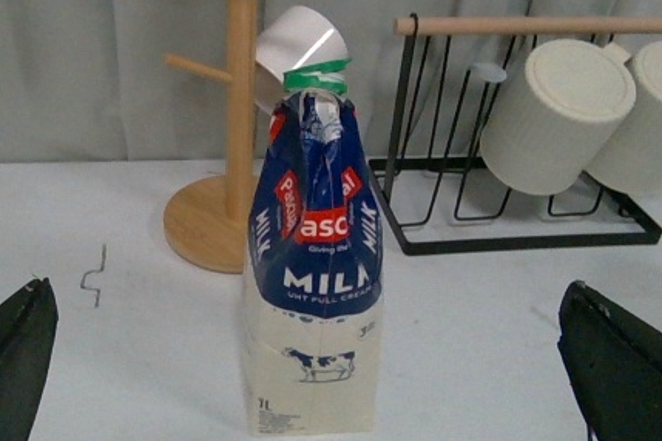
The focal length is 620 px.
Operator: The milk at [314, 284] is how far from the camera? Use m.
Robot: Looks like 0.278 m.
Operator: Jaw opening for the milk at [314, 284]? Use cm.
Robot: Approximately 6.9 cm.
